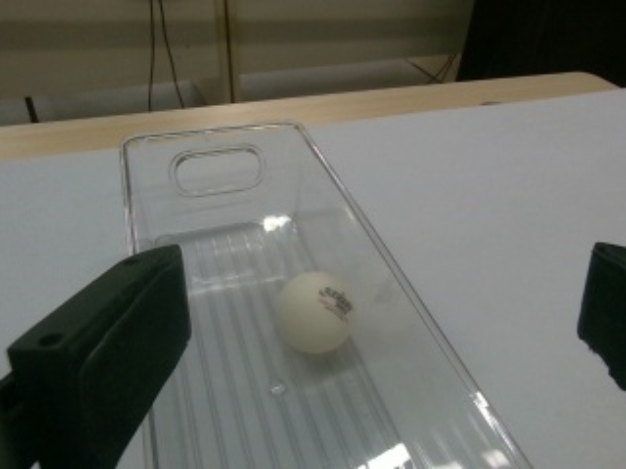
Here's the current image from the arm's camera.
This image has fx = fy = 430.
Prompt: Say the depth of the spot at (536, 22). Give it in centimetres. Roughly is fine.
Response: 121 cm

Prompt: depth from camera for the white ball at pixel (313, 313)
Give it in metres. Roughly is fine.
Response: 0.20 m

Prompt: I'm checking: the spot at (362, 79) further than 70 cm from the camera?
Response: yes

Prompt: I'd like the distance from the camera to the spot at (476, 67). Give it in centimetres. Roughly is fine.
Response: 140 cm

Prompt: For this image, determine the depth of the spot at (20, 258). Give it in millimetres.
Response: 266 mm

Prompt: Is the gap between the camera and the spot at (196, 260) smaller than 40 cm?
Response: yes

